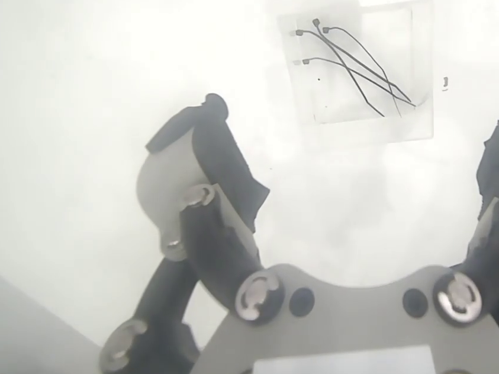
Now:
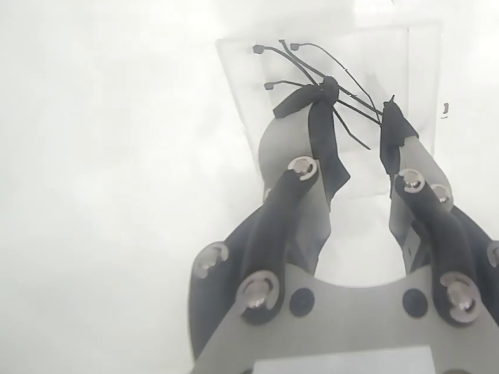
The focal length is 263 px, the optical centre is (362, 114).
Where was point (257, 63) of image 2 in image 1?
[298, 42]
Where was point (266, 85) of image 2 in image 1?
[303, 61]
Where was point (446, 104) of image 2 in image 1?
[445, 78]
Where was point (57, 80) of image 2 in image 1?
[159, 57]
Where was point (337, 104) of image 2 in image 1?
[358, 77]
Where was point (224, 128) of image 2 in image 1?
[271, 96]
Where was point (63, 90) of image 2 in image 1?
[162, 64]
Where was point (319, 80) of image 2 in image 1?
[345, 58]
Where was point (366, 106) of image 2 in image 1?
[380, 78]
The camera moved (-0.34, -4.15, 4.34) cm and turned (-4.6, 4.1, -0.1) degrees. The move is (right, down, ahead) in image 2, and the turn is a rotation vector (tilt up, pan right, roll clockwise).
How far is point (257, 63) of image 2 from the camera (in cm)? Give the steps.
Match in image 1: (298, 42)
Lens distortion: small
Corrected for the turn = (298, 42) rotated by (4.6, -4.1, 0.1) degrees = (276, 17)
Parallax in y = 17 - 63 = -46 px
Pixels from centre = 17 - 114 = -97 px
Depth = (focal length × move down - pixels from centre × move ahead) / parallax = (263 × (-4.15) - (-97) × 4.34) / (-46) = (-1091.45 - (-420.98)) / (-46) = -670.47 / (-46) = 14.6 cm
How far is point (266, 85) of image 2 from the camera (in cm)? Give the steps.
Match in image 1: (303, 61)
Lens distortion: small
Corrected for the turn = (303, 61) rotated by (4.6, -4.1, 0.1) degrees = (282, 37)
Parallax in y = 37 - 85 = -48 px
Pixels from centre = 37 - 114 = -77 px
Depth = (focal length × move down - pixels from centre × move ahead) / parallax = (263 × (-4.15) - (-77) × 4.34) / (-48) = (-1091.45 - (-334.18)) / (-48) = -757.27 / (-48) = 15.8 cm
